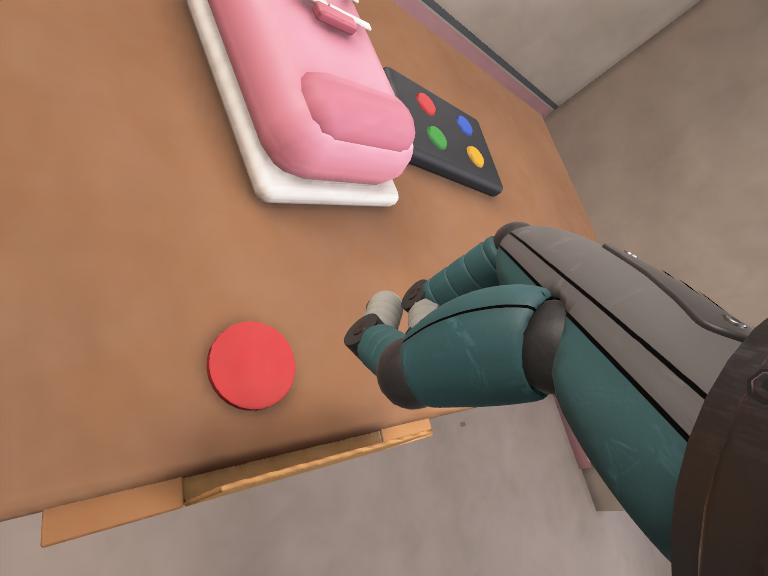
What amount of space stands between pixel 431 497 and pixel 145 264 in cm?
132.9

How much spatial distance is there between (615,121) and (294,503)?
2.204 m

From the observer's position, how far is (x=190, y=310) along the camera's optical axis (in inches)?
10.10

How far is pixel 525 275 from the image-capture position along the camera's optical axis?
0.090 meters

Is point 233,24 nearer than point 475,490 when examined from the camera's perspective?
Yes

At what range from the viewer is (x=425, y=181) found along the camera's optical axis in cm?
52.2

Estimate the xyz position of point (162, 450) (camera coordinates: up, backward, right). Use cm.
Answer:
(-8.9, -21.7, -12.1)

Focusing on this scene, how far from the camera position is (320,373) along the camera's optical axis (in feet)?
0.988

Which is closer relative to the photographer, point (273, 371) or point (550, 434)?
point (273, 371)

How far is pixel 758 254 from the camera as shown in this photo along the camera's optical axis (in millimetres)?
1573

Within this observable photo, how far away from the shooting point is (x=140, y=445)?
0.211 metres

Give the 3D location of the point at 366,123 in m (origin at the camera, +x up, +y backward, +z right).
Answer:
(0.135, -0.323, -0.014)

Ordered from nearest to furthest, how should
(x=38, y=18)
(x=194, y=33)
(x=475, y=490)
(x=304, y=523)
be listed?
(x=38, y=18)
(x=194, y=33)
(x=304, y=523)
(x=475, y=490)

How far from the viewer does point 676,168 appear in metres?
1.792

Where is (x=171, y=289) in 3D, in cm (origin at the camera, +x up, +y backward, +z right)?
(-0.1, -25.4, -13.7)

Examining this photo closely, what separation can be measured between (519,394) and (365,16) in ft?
2.244

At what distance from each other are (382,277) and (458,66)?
1.996 feet

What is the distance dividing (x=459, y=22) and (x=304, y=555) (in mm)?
1919

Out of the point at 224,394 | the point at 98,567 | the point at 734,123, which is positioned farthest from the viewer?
the point at 734,123

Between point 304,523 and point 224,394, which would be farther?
point 304,523

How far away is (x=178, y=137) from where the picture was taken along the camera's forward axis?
30.2cm

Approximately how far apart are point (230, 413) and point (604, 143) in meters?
2.310

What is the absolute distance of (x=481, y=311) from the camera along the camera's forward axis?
81 millimetres
